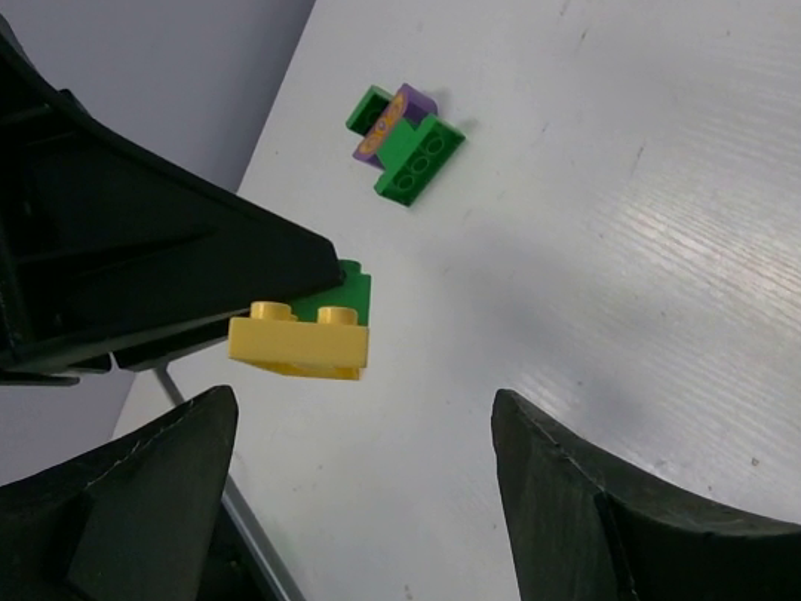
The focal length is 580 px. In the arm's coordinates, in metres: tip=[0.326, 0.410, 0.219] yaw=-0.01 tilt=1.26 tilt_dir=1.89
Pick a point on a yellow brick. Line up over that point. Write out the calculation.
Yellow brick: at (301, 342)
Where the gripper would land: (657, 438)
Error right in the picture ≈ 0.005 m, ignoring height (the point only appears left of the landing spot because of the viewpoint)
Error up in the picture ≈ 0.011 m
Picture right, in the arm's axes = (cos(yaw), sin(yaw)) = (cos(-0.01), sin(-0.01)) = (1.000, -0.010)
Picture up, in the arm's axes = (-sin(yaw), cos(yaw)) = (0.010, 1.000)
Move = error right * picture right + error up * picture up = 0.005 * (1.000, -0.010) + 0.011 * (0.010, 1.000) = (0.005, 0.011) m
New position = tip + move = (0.326, 0.410) + (0.005, 0.011) = (0.331, 0.421) m
Distance to move = sqrt(0.005^2 + 0.011^2) = 0.012 m
Lined up before moving (within 0.02 m)? 0.012 < 0.02, so yes
